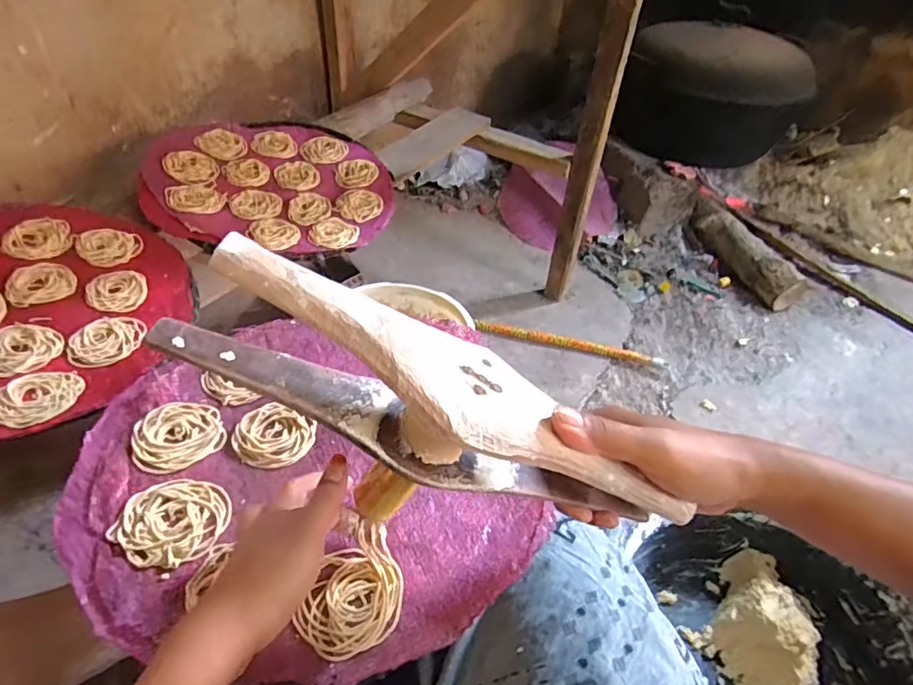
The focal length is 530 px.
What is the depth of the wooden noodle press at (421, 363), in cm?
30.1
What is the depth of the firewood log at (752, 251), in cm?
137.6
